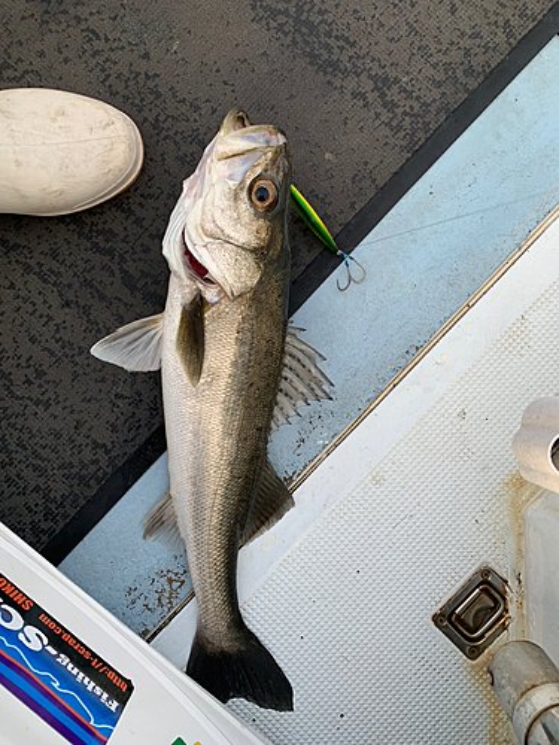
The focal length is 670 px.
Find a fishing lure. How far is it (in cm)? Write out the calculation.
Pixel: (325, 236)
Endpoints: (291, 185), (359, 283)
Size in pixels = √((359 - 291)² + (283 - 185)²) = 119 px
Real size ≈ 11.0 cm
Depth = focal length × real size / size in pixels = 670 × 11.0 / 119 = 61.9 cm
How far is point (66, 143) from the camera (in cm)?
58.3
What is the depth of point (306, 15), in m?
0.635
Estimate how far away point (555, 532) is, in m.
0.548
